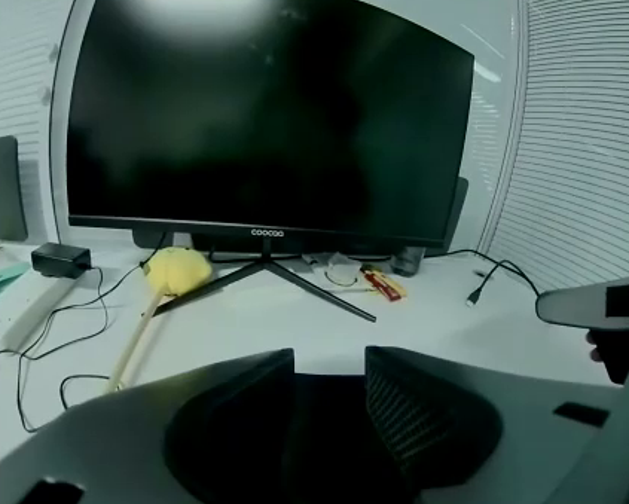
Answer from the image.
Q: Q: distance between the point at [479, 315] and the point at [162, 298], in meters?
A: 0.549 m
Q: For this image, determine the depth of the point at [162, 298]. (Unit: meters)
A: Approximately 0.290 m.
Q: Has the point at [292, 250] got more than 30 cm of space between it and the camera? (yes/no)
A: Yes.
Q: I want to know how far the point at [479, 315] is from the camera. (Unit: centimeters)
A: The depth is 36.8 cm.
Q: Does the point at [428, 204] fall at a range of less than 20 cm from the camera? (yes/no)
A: No.
